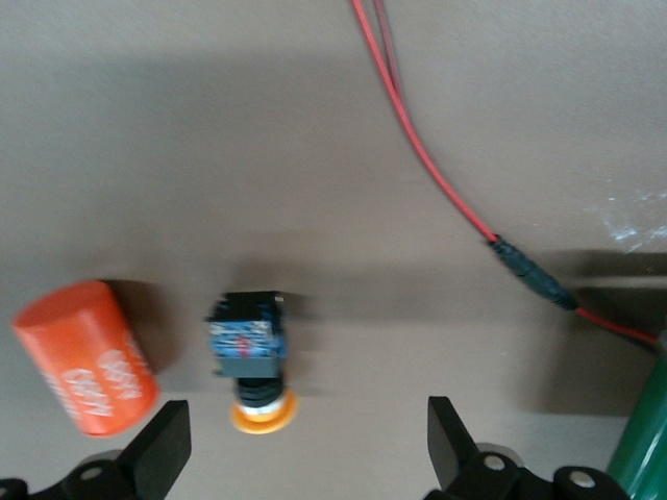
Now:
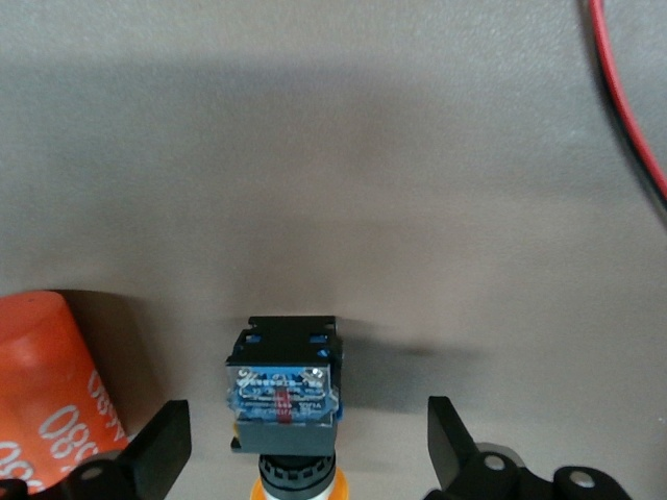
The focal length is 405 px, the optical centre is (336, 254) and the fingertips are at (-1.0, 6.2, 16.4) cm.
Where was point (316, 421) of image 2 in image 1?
[263, 355]
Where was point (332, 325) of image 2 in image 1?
[273, 296]
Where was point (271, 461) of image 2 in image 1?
[240, 382]
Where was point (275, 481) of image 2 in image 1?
[244, 395]
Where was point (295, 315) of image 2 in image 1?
[249, 291]
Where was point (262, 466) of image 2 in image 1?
[235, 385]
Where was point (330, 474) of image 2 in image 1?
[279, 390]
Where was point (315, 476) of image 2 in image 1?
[268, 391]
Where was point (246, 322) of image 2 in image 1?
[219, 296]
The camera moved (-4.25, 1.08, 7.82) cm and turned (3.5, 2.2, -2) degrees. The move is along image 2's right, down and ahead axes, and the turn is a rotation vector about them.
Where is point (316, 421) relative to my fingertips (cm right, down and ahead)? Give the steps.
In image 1: (263, 355)
Lens distortion: small
With the camera's turn undone = (263, 355) rotated by (-3.5, -2.2, 2) degrees = (241, 380)
Parallax in x = 241 − 316 = -75 px
Pixels from centre = 241 − 336 = -95 px
Depth = (focal length × move right − pixels from centre × move ahead) ÷ parallax = (405 × (-4.25) − (-95) × 7.82) ÷ (-75) = (-1721.25 − (-742.9)) ÷ (-75) = -978.35 ÷ (-75) = 13.0 cm
Right of the camera = (x − centre x) × depth ÷ focal length = (316 − 336) × 13.0 ÷ 405 = -0.6 cm
Down from the camera = (y − centre y) × depth ÷ focal length = (421 − 254) × 13.0 ÷ 405 = 5.4 cm
Offset = (right, down, depth) − fingertips = (-0.6, 5.4, 13.0) − (-1.0, 6.2, 16.4) = (0.4, -0.8, -3.4) cm
Between the fingers? maybe
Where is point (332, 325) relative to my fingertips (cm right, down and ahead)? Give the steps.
In image 1: (273, 296)
Lens distortion: small
With the camera's turn undone = (273, 296) rotated by (-3.5, -2.2, 2) degrees = (254, 319)
Parallax in x = 254 − 332 = -78 px
Pixels from centre = 254 − 336 = -82 px
Depth = (focal length × move right − pixels from centre × move ahead) ÷ parallax = (405 × (-4.25) − (-82) × 7.82) ÷ (-78) = (-1721.25 − (-641.24)) ÷ (-78) = -1080.01 ÷ (-78) = 13.8 cm
Right of the camera = (x − centre x) × depth ÷ focal length = (332 − 336) × 13.8 ÷ 405 = -0.1 cm
Down from the camera = (y − centre y) × depth ÷ focal length = (325 − 254) × 13.8 ÷ 405 = 2.4 cm
Offset = (right, down, depth) − fingertips = (-0.1, 2.4, 13.8) − (-1.0, 6.2, 16.4) = (0.9, -3.8, -2.6) cm
Between the fingers? no
